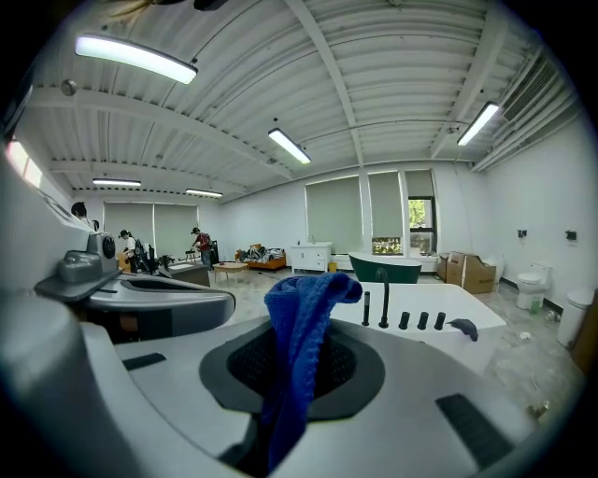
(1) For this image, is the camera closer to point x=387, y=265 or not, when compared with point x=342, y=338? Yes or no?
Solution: No
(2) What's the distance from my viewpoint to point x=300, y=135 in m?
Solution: Point x=300, y=135 sits about 2.21 m away.
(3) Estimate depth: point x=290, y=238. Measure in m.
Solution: Roughly 4.30 m from the viewpoint.
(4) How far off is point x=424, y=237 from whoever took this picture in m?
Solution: That's 2.93 m.
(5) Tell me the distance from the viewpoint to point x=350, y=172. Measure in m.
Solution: I'd estimate 3.38 m.
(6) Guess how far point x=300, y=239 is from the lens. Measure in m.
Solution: Somewhere near 4.17 m.
